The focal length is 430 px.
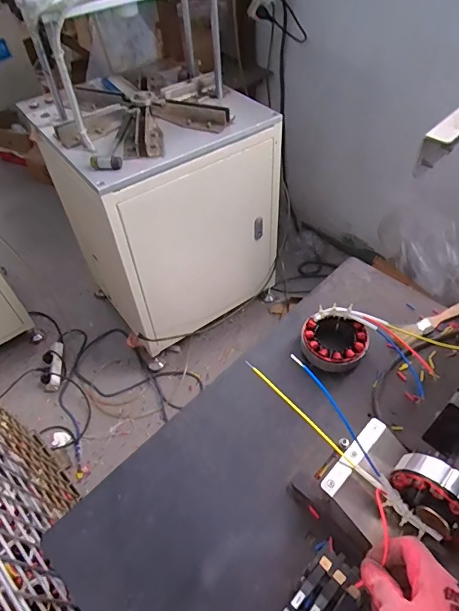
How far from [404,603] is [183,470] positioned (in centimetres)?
26.7

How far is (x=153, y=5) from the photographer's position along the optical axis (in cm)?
133.5

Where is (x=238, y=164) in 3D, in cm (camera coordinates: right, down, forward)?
(2.5, -38.2, 115.5)

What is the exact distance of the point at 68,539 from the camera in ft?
1.516

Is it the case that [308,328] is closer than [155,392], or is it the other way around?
[308,328]

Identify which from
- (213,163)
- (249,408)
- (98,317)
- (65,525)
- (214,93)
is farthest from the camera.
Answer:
(98,317)

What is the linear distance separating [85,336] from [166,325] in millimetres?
430

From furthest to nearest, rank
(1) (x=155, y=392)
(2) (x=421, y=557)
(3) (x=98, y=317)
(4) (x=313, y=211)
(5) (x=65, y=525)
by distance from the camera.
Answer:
(4) (x=313, y=211) > (3) (x=98, y=317) > (1) (x=155, y=392) > (5) (x=65, y=525) > (2) (x=421, y=557)

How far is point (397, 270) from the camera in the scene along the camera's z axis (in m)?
1.384

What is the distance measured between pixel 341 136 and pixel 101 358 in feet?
4.099

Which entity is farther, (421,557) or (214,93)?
(214,93)

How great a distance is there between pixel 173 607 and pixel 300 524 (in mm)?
153

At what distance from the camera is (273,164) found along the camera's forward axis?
1220mm

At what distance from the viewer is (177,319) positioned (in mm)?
1397

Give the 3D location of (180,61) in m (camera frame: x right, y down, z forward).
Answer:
(-0.170, -0.855, 1.490)

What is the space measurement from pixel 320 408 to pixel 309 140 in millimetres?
1463

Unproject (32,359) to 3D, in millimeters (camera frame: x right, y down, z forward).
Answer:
(-716, 197, 1547)

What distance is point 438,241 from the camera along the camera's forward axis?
1221 millimetres

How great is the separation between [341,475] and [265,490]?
103 millimetres

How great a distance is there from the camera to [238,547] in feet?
1.498

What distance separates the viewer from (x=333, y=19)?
4.588 ft

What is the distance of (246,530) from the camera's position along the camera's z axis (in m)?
0.467
